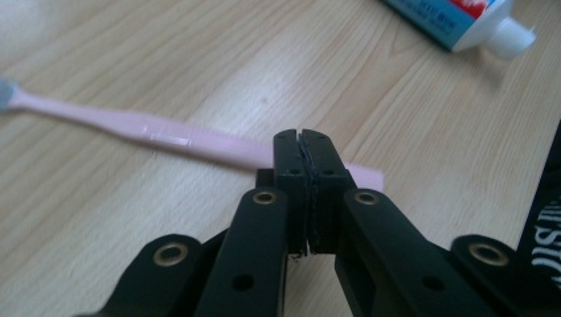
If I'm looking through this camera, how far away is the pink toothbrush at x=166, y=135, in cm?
Somewhere near 12.8 cm.
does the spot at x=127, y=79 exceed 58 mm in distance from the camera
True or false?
True.
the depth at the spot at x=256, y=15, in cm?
About 16.2 cm.
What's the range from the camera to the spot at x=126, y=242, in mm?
110 mm.
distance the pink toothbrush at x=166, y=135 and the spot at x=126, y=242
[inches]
It's about 1.9 in.
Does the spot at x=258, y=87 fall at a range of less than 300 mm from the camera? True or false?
True.
